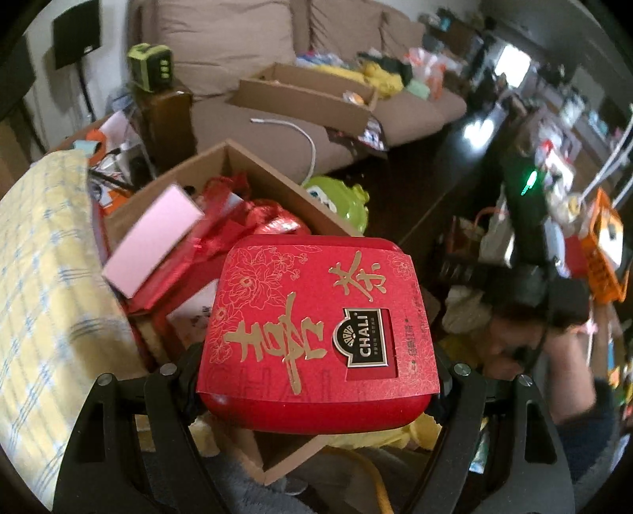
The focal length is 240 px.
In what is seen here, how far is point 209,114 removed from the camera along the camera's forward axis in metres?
0.55

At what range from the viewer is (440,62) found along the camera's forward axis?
0.81 m

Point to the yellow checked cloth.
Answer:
(44,277)

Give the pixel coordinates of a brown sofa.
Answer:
[222, 48]

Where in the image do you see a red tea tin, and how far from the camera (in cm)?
[317,328], 7.0 cm

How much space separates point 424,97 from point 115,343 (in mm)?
1375

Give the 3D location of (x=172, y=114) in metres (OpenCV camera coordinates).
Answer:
(-0.239, -0.235, 0.310)

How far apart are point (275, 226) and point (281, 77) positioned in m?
0.68

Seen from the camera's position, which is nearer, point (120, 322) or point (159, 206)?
point (120, 322)

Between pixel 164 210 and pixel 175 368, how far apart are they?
0.540ft

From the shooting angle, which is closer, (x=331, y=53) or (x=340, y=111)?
(x=340, y=111)

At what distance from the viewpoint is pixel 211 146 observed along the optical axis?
472 millimetres

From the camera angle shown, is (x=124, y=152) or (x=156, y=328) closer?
(x=156, y=328)

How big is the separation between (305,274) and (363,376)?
0.126 feet

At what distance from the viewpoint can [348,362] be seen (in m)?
0.06

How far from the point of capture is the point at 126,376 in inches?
4.23

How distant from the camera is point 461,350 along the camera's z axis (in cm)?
49.2

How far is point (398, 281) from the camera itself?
3.28 inches

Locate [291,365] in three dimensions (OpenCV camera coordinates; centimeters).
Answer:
(-0.6, 3.1, 6.3)

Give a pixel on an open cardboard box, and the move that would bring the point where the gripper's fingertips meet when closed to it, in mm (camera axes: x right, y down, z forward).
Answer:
(277, 186), offset (-49, -125, 182)

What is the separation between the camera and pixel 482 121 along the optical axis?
96.72 inches

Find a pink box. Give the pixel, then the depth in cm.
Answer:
(154, 241), 19.0 cm
